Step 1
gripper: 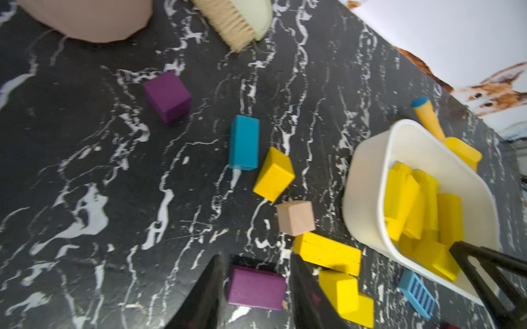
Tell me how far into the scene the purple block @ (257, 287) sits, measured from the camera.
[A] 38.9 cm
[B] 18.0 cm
B
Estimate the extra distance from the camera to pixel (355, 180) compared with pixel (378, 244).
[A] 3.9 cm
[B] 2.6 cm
A
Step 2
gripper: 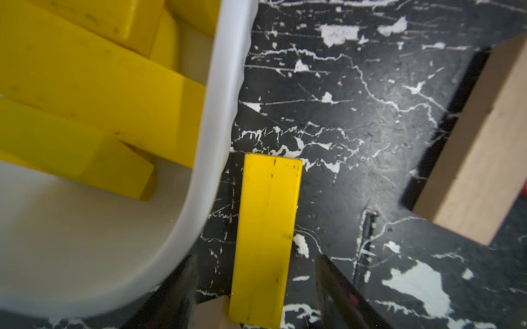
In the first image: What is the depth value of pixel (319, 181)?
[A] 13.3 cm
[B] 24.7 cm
B
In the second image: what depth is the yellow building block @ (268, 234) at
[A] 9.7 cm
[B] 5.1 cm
A
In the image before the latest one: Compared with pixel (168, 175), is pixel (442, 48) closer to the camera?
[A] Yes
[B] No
B
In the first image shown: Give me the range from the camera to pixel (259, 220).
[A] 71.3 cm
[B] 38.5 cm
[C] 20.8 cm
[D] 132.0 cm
C
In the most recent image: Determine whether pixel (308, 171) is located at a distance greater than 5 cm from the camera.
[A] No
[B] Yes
B
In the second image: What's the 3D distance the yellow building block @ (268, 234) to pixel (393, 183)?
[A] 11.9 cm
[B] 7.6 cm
B
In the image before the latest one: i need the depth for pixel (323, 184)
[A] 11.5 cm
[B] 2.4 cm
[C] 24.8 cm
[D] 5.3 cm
C
